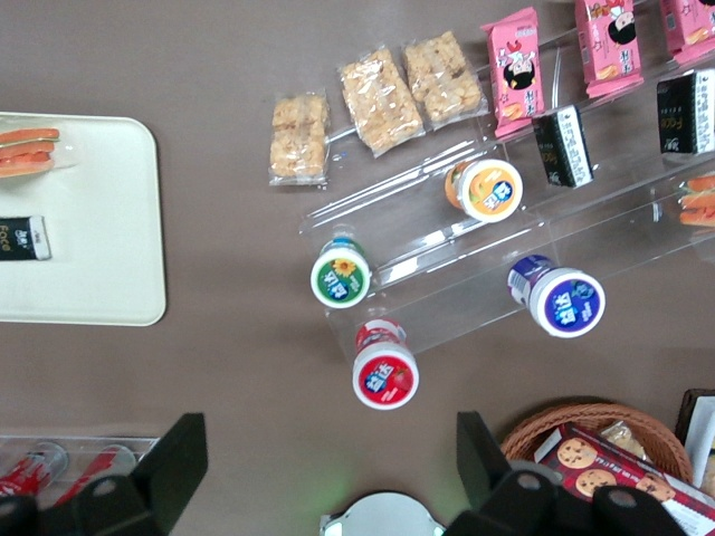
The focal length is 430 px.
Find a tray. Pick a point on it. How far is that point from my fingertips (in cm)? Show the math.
Where the fingertips would meet: pixel (335, 416), depth ≈ 15.5 cm
Tray: pixel (97, 203), depth ≈ 54.4 cm
Ahead = object depth - fingertip depth = 54.4 - 15.5 = 38.9 cm
Right of the fingertips ≈ -32.8 cm
Down from the fingertips ≈ -13.6 cm
Distance = sqrt(ahead^2 + right^2 + down^2) = sqrt(38.9^2 + (-32.8)^2 + (-13.6)^2) = 52.7 cm
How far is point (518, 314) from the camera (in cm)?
58.8
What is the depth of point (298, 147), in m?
0.49
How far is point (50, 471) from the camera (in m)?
0.59
